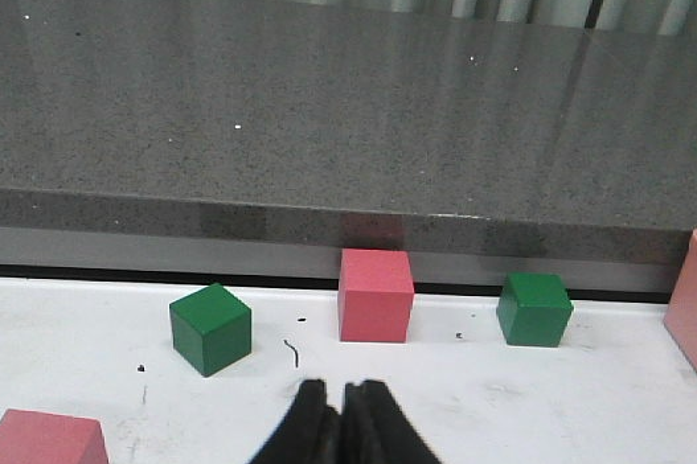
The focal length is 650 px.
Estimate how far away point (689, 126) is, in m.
0.802
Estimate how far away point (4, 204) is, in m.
0.557
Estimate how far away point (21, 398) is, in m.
0.494
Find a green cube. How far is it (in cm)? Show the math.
Position in the image: (212, 323)
Opposite edges: (194, 294), (229, 364)
Size in the image = √((229 − 194)² + (364 − 294)²) = 78 px
Real size ≈ 6.4 cm
Distance = focal length × real size ÷ size in the image = 650 × 6.4 ÷ 78 = 53.3 cm
